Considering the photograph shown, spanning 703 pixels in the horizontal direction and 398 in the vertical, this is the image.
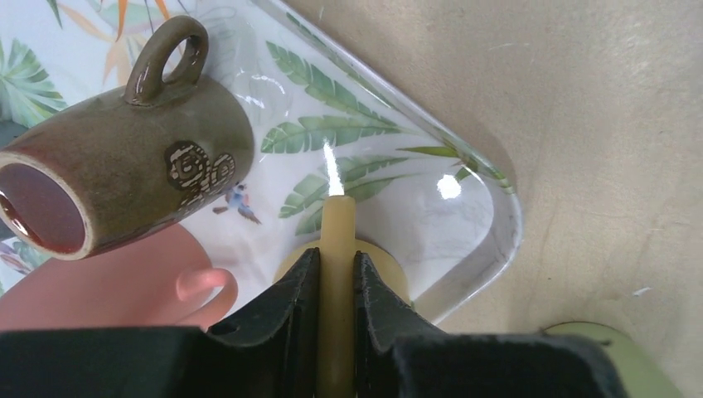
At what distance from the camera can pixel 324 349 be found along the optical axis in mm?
114

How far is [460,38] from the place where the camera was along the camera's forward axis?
146 millimetres

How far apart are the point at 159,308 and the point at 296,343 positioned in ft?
0.513

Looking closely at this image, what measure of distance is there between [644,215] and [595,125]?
0.052 metres

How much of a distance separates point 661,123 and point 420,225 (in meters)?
0.110

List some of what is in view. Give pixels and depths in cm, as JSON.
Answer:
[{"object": "leaf-print tray", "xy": [497, 223], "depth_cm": 17.5}, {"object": "brown mug", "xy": [124, 179], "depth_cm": 12.2}]

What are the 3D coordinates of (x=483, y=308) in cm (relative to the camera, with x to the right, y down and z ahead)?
(7.5, 6.3, 21.0)

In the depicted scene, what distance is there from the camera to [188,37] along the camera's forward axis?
14.6 cm

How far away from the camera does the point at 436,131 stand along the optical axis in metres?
0.161

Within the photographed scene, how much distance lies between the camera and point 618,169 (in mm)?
156

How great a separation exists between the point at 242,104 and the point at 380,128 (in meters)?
0.071

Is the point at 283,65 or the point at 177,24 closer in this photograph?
the point at 177,24

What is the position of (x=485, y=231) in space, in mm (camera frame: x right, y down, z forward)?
(65, 15, 182)

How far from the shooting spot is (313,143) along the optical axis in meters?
0.179

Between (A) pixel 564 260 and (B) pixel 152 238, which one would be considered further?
(B) pixel 152 238

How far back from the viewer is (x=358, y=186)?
185mm

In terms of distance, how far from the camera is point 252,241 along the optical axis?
0.219 metres

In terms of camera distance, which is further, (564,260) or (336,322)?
(564,260)
